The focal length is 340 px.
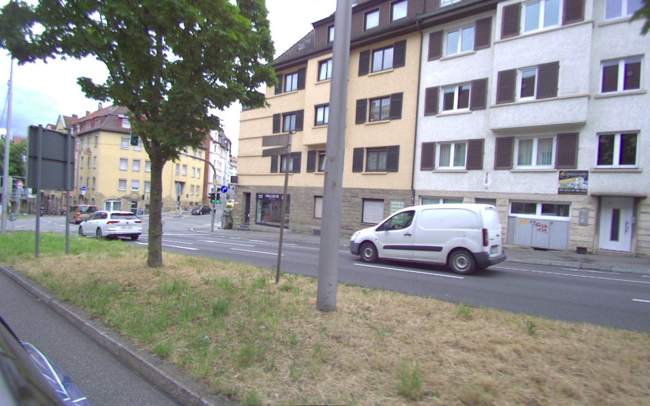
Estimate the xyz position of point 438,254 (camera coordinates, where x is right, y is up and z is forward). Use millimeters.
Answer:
(3043, -1313, 8672)

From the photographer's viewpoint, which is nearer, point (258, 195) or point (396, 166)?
point (396, 166)

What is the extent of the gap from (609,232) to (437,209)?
9.95 m

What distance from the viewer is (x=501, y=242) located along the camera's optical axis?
25.4 ft

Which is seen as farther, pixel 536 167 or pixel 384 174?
pixel 384 174

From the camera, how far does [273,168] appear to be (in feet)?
86.1

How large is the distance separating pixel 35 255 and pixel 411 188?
53.3 feet

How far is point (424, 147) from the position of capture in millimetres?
18520

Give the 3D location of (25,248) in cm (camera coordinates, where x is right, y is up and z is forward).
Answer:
(-925, -143, 1060)

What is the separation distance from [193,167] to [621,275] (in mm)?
61982

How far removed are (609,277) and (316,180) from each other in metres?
17.1

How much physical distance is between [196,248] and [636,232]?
56.7 feet

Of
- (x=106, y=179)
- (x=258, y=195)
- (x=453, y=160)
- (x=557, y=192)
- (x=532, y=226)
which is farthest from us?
(x=106, y=179)

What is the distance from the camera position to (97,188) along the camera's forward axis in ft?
169

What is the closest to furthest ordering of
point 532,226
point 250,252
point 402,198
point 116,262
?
point 532,226, point 116,262, point 250,252, point 402,198

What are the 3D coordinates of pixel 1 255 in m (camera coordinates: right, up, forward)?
(-9.08, -1.49, 9.63)

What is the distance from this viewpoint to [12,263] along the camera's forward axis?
8.33 m

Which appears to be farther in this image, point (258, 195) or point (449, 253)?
point (258, 195)

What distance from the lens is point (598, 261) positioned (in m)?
11.3

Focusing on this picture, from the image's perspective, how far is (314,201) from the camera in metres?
23.5

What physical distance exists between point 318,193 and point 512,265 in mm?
16280

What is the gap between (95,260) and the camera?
855cm

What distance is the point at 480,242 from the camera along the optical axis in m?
8.04
